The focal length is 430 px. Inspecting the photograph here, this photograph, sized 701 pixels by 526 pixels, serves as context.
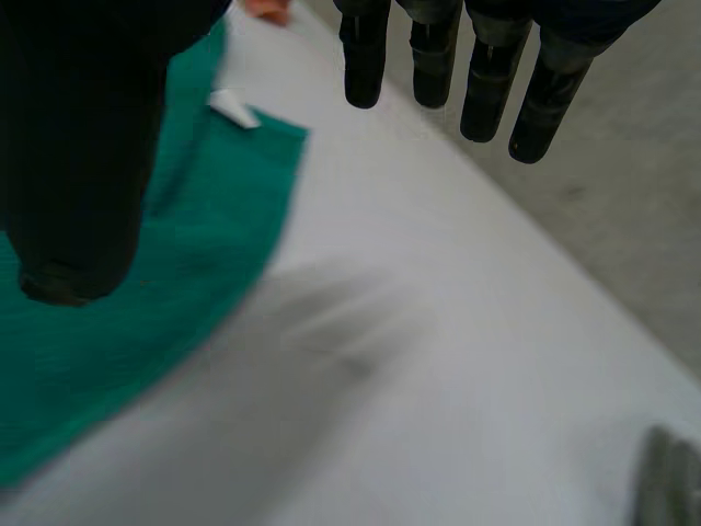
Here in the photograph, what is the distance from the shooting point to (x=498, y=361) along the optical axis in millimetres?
343

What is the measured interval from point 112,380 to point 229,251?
0.348ft

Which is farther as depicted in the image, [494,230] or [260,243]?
[494,230]

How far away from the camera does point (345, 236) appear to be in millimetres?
347

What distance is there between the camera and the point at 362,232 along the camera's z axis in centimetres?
36.1

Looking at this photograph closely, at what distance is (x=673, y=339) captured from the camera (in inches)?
23.04

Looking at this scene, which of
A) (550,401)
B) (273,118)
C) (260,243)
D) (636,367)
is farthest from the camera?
(636,367)

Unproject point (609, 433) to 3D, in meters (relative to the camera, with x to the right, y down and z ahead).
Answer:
(0.219, 0.145, 0.357)

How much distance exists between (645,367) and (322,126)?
468 mm

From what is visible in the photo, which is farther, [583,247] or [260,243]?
[583,247]

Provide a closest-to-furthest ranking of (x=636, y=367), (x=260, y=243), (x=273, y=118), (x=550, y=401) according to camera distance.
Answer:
1. (x=260, y=243)
2. (x=550, y=401)
3. (x=273, y=118)
4. (x=636, y=367)

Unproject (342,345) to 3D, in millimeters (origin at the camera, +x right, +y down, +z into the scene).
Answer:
(-3, 53, 264)

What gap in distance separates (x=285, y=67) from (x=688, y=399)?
62.9 cm

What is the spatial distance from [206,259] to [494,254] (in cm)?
33.6

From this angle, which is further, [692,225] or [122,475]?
[692,225]

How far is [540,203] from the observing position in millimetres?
654

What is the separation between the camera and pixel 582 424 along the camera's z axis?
345mm

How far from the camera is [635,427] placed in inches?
15.25

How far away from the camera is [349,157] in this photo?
0.448 metres

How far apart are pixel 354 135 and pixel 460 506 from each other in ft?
1.268

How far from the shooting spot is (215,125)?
350 millimetres

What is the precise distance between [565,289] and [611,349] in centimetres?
8.5

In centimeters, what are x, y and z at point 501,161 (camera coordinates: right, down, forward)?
(24.3, -15.4, 67.7)
